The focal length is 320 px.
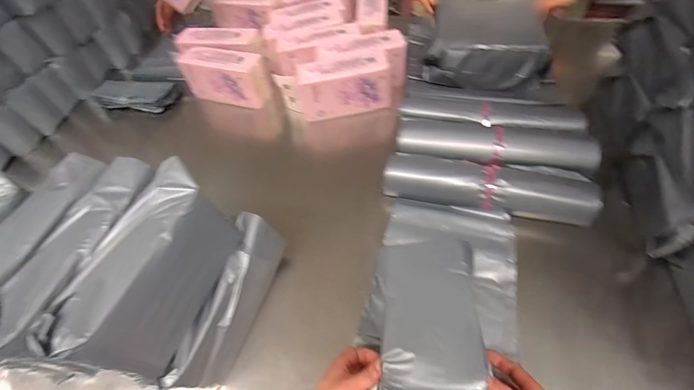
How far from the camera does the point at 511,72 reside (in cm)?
85.1

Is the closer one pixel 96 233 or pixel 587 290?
pixel 96 233

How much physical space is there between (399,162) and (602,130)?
0.522 m

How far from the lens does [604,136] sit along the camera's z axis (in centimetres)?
77.8

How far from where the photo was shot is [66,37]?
3.452ft

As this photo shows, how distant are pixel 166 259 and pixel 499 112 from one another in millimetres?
751

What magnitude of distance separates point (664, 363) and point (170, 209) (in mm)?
854

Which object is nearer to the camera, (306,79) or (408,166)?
(408,166)

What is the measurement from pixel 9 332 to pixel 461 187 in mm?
697

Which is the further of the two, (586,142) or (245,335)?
(586,142)

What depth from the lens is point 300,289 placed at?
687 mm

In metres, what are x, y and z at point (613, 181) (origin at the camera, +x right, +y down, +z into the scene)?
(0.599, -0.031, 0.730)

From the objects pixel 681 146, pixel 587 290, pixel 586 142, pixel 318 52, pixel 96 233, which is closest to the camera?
pixel 96 233

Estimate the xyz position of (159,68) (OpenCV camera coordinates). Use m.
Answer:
(-0.769, -0.516, 1.329)

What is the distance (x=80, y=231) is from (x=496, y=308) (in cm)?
64.7

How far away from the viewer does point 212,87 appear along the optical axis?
0.970 m

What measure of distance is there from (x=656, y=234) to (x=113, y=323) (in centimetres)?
84.0

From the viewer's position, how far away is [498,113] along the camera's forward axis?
778 mm

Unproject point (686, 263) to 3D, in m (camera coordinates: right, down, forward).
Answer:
(0.570, 0.115, 0.545)

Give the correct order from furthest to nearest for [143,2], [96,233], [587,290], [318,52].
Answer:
[143,2] → [318,52] → [587,290] → [96,233]

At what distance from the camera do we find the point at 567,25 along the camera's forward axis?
1.376 metres

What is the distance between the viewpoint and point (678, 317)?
55.1 centimetres

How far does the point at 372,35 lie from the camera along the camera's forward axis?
3.062 ft
